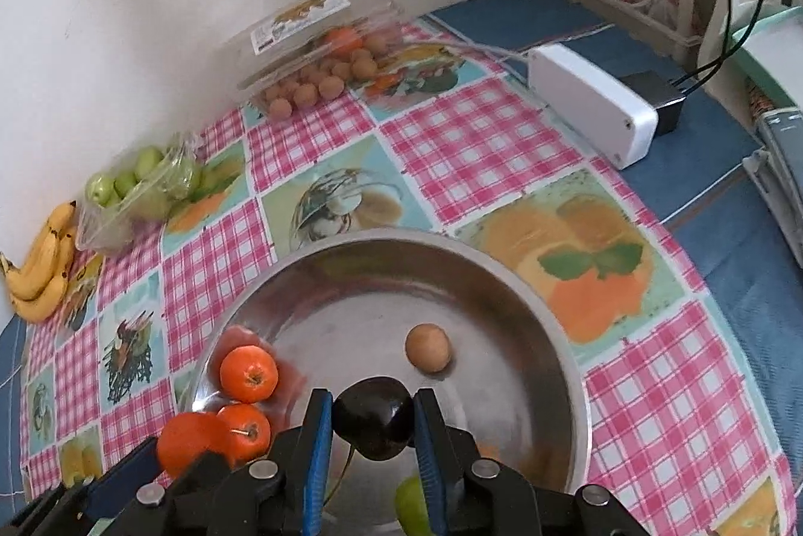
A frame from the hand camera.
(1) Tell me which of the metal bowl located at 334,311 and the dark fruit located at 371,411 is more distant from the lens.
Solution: the metal bowl
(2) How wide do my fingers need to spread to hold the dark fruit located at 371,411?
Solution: 3 cm
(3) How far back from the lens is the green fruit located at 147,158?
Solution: 38 cm
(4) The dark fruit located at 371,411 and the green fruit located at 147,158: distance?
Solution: 44 cm
